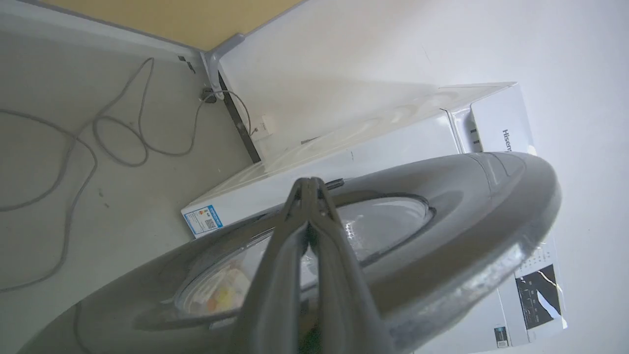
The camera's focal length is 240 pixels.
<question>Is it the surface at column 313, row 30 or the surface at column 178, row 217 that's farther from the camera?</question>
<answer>the surface at column 313, row 30</answer>
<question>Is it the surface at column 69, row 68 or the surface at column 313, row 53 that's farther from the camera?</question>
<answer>the surface at column 313, row 53</answer>
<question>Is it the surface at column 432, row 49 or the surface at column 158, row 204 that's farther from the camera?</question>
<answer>the surface at column 432, row 49</answer>
